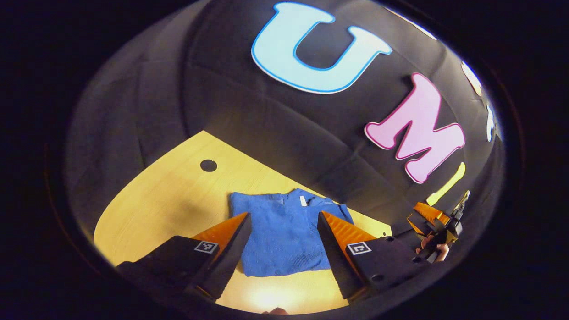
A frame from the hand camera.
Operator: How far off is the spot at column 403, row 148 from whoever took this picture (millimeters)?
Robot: 351 mm
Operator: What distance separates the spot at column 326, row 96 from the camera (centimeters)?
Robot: 34.7 cm
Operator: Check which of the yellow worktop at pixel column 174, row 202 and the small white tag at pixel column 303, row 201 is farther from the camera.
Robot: the small white tag
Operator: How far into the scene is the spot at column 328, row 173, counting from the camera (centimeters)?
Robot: 52.2 cm
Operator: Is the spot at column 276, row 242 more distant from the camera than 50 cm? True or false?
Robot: false
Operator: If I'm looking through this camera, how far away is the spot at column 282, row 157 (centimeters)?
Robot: 53.2 cm
